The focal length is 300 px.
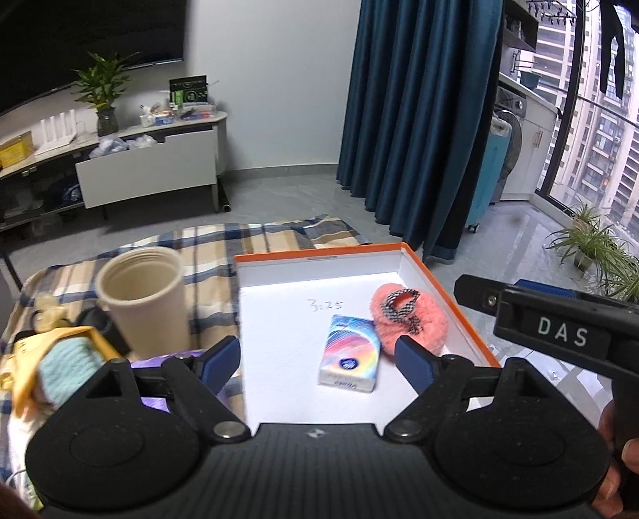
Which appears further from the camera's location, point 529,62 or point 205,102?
point 529,62

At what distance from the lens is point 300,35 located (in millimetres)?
1187

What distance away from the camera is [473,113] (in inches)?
28.77

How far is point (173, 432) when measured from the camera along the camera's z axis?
51mm

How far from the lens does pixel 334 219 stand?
48.9 centimetres

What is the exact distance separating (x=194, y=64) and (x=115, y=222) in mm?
876

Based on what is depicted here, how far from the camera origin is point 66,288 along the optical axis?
333mm

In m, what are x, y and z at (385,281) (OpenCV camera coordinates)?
(0.090, 0.011, 0.394)

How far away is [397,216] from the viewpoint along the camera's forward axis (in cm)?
121.6

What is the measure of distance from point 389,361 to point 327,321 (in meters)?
0.083

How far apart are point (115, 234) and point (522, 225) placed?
2.351 metres

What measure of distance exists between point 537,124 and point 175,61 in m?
2.326

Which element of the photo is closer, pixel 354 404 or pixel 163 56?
pixel 354 404

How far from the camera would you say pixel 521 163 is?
66.53 inches

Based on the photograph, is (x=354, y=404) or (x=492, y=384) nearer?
(x=492, y=384)

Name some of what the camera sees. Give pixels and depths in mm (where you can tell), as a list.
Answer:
- cream cup (144, 299): 204 mm
- pink fluffy slipper (415, 319): 275 mm
- plaid blanket (223, 248): 435 mm
- purple pack (155, 403)
- rainbow tissue pack (350, 351): 266 mm

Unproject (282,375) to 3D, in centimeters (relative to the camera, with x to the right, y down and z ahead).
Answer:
(-3.5, 9.8, 27.3)

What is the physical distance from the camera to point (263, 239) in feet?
1.512
